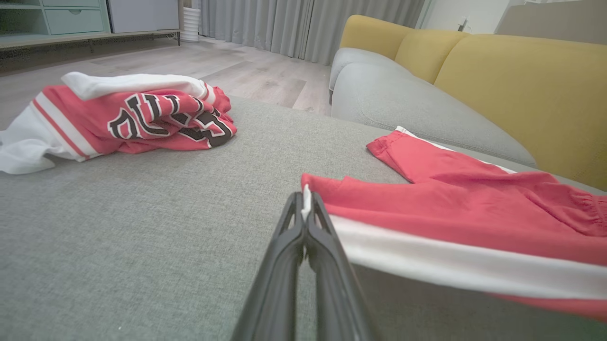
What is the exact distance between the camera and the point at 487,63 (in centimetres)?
103.2

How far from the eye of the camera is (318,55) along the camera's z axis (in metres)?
3.370

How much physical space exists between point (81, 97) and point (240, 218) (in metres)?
0.163

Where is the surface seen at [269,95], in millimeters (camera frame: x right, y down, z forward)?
(-253, -619, 1677)

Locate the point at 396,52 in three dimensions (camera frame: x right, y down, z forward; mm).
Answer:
(994, -1398, 2478)

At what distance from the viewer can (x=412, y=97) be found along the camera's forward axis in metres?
0.781

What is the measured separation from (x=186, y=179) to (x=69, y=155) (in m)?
0.104

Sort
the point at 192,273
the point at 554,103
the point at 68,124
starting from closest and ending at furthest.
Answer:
the point at 192,273, the point at 68,124, the point at 554,103

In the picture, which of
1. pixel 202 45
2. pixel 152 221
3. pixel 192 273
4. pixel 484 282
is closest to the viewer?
pixel 484 282

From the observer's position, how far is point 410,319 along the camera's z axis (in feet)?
0.499

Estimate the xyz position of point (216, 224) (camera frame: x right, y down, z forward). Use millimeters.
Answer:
(-68, 33, 180)

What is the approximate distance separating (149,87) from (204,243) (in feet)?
0.533

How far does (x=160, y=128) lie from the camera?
0.216 meters

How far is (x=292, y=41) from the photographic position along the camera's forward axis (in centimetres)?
330.2

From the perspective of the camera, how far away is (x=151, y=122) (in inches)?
8.19

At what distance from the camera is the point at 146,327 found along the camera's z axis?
4.90 inches

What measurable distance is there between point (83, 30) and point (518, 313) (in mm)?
2359

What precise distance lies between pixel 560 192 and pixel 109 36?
2485 millimetres

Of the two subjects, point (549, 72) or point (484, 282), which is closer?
point (484, 282)

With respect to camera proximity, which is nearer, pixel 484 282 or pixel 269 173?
pixel 484 282

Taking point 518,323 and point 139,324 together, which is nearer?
point 139,324

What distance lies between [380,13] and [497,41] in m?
2.554

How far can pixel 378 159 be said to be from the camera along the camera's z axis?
0.303 metres
